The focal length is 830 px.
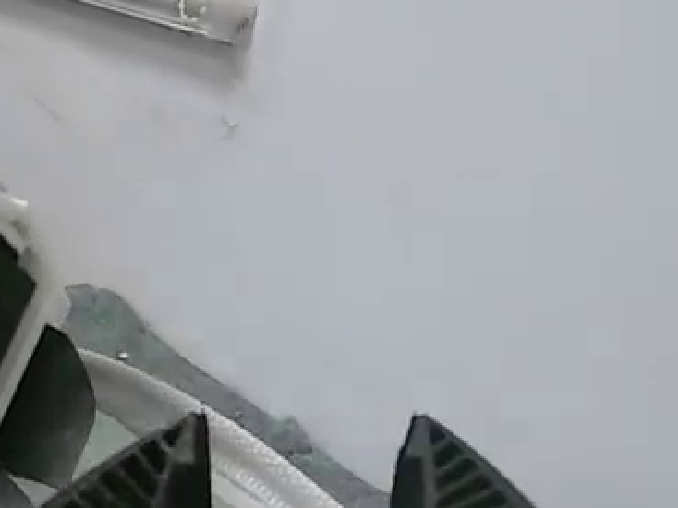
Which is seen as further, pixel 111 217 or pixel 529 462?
pixel 111 217

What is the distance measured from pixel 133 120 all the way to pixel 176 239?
10.6cm

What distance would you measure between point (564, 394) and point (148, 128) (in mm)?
376

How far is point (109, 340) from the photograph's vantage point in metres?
0.619

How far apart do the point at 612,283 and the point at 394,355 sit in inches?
5.45

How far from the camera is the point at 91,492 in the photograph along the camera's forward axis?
103 mm

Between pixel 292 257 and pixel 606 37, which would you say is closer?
pixel 606 37

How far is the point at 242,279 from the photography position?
58.3 centimetres

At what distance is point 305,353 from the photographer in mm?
548

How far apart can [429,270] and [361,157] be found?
85mm

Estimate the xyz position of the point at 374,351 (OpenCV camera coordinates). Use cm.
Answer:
(2.2, 6.0, 51.4)

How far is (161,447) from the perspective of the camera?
11.6 centimetres

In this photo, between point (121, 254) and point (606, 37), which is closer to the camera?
point (606, 37)

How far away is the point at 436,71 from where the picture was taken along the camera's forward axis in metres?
0.485

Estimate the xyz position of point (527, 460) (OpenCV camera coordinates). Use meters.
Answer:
(0.100, 0.111, 0.452)

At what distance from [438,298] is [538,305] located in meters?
0.060

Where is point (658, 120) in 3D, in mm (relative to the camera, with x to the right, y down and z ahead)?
(151, -63, 410)

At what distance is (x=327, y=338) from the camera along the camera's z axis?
0.537 meters

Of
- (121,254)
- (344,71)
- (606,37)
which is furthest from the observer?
(121,254)

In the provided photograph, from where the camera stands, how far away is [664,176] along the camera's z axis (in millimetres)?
408

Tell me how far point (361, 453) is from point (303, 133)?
0.208m

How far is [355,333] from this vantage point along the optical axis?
0.523m

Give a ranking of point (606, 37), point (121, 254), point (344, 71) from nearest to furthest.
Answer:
1. point (606, 37)
2. point (344, 71)
3. point (121, 254)
